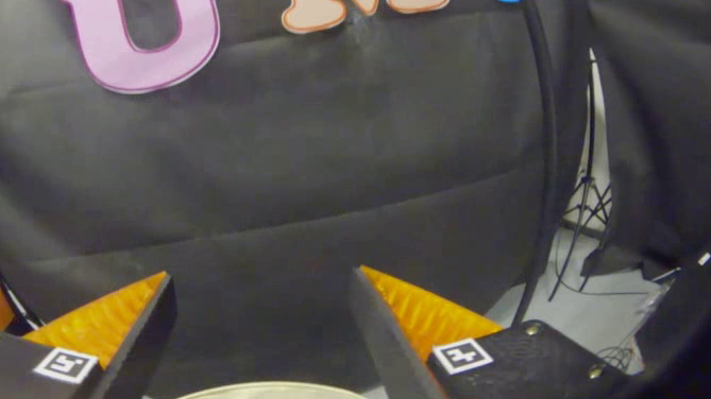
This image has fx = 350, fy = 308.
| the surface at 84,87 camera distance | 37.5 centimetres |
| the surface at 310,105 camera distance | 49.9 centimetres |
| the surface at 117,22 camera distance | 36.0 centimetres |
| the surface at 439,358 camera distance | 8.5 centimetres |
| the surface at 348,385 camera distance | 74.3 centimetres |
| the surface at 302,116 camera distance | 50.0 centimetres |
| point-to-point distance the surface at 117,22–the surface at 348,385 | 100.3 centimetres |
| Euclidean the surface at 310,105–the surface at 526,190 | 51.4 centimetres |
